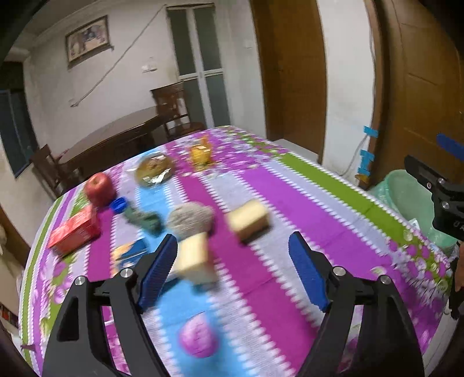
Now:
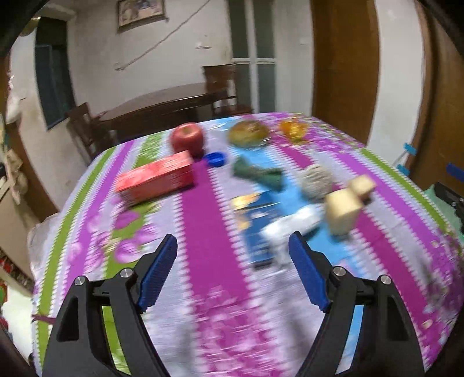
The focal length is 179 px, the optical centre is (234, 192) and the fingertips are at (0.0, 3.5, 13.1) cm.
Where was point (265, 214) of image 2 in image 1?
[132, 263]
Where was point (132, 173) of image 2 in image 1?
[58, 230]
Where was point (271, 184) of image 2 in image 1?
[148, 229]
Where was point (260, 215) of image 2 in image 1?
[129, 265]
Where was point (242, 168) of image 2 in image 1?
[129, 215]
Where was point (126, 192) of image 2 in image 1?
[55, 247]
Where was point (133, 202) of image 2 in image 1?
[63, 254]
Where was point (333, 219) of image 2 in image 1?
[180, 271]
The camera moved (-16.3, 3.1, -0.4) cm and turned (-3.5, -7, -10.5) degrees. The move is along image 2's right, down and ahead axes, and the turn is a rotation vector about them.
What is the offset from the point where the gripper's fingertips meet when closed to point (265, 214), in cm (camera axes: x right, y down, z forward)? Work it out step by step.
In image 1: (132, 263)
Lens distortion: too large to triangulate
Depth ≈ 22.1 cm
Right of the camera = (x − centre x) × depth ÷ focal length = (265 − 234) × 22.1 ÷ 179 = 3.8 cm
Down from the camera = (y − centre y) × depth ÷ focal length = (214 − 192) × 22.1 ÷ 179 = 2.7 cm
From the fingertips = (right, down, depth) − fingertips = (3.8, 2.7, 22.1) − (0.0, 3.5, 13.1) = (3.8, -0.8, 9.0) cm
Between the fingers? no
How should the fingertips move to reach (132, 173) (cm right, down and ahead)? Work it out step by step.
In image 1: (58, 230)
Lens distortion: too large to triangulate
Depth ≈ 27.5 cm
Right of the camera ≈ -17.8 cm
Down from the camera ≈ -3.3 cm
From the fingertips = (right, down, depth) − fingertips = (-17.8, -3.3, 27.5) − (0.0, 3.5, 13.1) = (-17.8, -6.8, 14.4) cm
Between the fingers? no
